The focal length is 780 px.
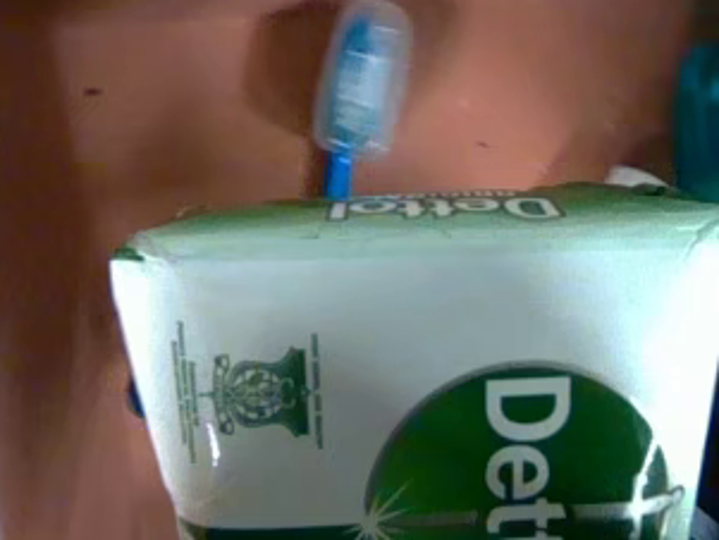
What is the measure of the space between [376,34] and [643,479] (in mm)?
143

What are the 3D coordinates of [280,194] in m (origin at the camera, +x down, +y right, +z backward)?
(-0.019, -0.019, -0.203)

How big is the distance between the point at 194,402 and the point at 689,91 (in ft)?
0.568

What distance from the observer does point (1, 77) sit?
0.505ft

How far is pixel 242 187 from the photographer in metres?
0.202

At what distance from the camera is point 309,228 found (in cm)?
6.2

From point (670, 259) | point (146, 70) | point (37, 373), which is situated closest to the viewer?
point (670, 259)

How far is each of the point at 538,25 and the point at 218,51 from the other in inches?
3.25

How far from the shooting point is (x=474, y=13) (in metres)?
0.201

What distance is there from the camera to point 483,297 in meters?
0.061

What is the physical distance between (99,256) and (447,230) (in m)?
0.155

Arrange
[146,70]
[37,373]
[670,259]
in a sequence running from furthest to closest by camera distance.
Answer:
[146,70]
[37,373]
[670,259]

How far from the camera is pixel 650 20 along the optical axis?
8.03 inches

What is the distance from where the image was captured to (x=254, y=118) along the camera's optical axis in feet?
0.658

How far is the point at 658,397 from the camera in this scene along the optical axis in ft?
0.205

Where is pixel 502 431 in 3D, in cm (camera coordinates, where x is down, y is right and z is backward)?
(1.3, 1.2, -6.3)

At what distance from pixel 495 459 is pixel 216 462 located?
23mm

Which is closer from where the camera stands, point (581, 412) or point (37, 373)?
point (581, 412)

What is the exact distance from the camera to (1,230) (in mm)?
144

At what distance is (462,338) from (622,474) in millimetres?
19

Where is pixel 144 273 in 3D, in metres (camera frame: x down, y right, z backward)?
(0.000, -0.016, -0.063)

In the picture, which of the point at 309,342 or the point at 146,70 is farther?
the point at 146,70
